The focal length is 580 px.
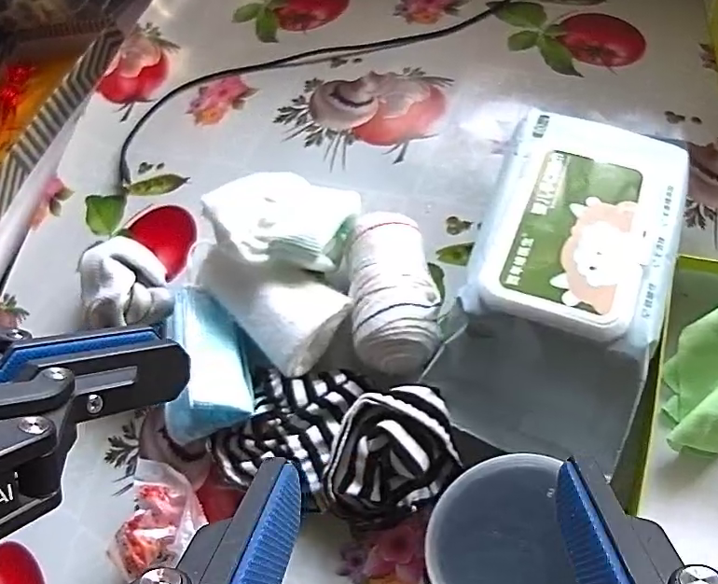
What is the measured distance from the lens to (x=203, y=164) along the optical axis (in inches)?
15.69

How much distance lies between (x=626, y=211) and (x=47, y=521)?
1.217 feet

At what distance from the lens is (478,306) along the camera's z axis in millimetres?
230

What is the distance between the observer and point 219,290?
315 millimetres

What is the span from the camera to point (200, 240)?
0.367 m

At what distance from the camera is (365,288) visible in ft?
0.889

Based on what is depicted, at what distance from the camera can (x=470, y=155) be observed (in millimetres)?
343

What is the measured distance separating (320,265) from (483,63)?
0.673 feet

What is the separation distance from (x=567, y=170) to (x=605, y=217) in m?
0.032

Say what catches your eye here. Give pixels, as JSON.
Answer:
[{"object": "clear plastic cup", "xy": [501, 550]}]

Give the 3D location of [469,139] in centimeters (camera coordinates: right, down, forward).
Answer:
(6.8, -9.7, 34.9)

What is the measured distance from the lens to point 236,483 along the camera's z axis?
0.272 metres

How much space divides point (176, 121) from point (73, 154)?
9.3 cm

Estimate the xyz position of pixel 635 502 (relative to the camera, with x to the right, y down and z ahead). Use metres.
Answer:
(0.112, 0.086, 0.204)

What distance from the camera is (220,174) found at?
1.275ft

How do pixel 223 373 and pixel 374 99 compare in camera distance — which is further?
pixel 374 99

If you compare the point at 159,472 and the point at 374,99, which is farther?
the point at 374,99

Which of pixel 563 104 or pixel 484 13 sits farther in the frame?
pixel 484 13
